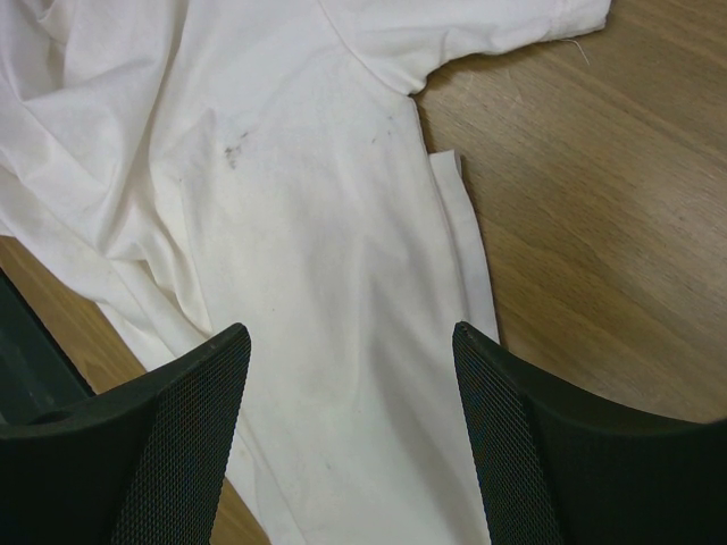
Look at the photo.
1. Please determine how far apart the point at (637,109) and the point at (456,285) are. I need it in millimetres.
105 mm
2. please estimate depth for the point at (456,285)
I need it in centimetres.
21.6 cm
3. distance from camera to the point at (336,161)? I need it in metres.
0.228 m
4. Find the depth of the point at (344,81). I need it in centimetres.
22.5 cm
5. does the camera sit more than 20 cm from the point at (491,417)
Nope
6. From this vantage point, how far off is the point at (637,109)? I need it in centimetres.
17.8 cm
